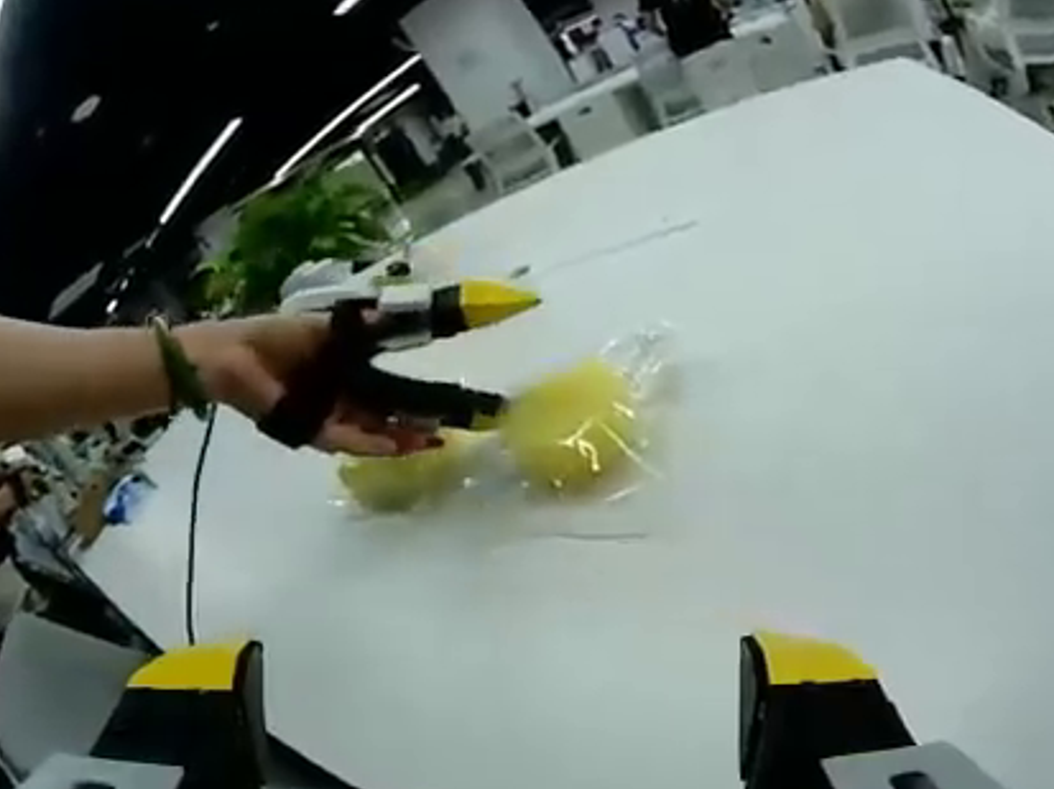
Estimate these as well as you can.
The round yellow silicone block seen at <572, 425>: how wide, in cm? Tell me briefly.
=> Looks like 8.1cm.
